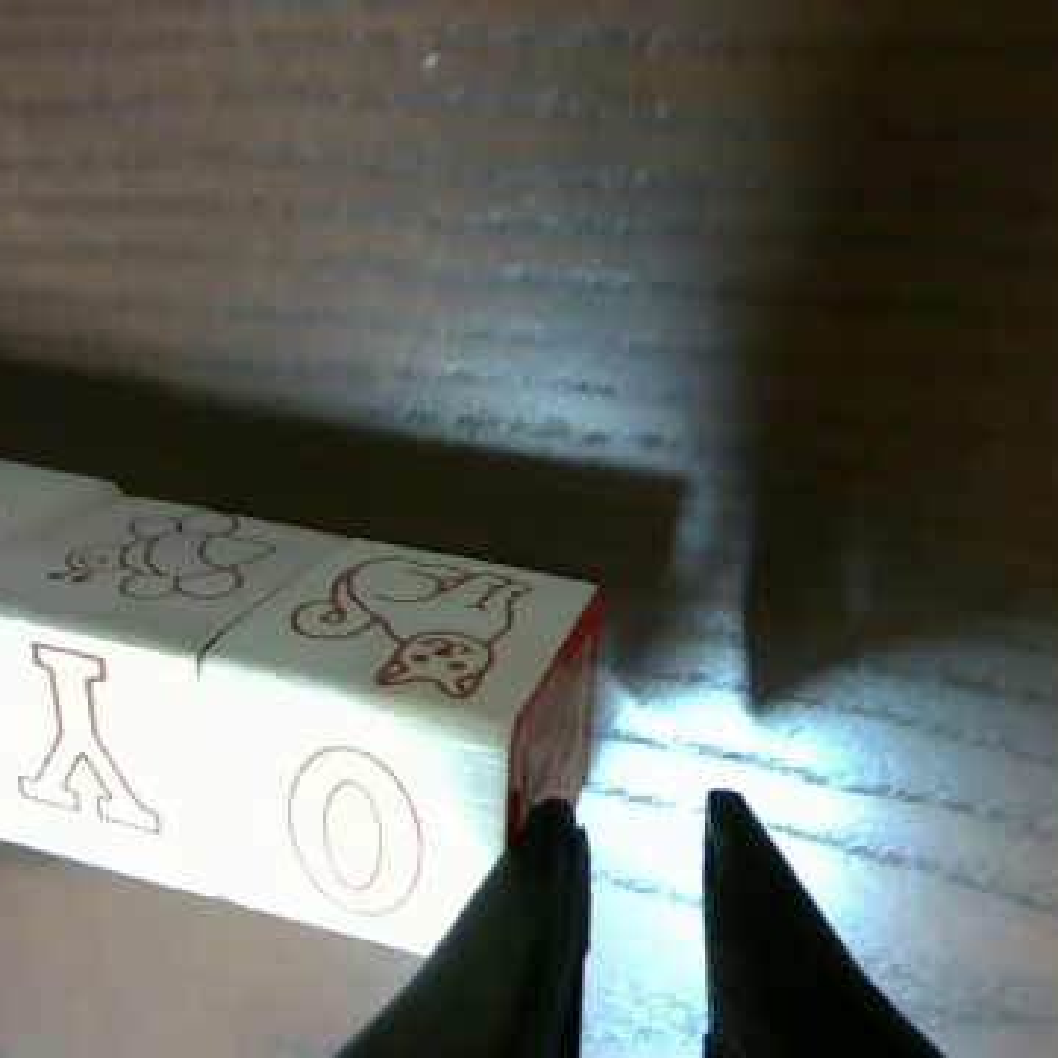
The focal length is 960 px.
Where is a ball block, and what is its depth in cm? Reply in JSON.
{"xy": [398, 686], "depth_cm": 8.7}
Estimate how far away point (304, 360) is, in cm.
10.4
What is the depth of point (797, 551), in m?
0.099
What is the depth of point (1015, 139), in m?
0.081
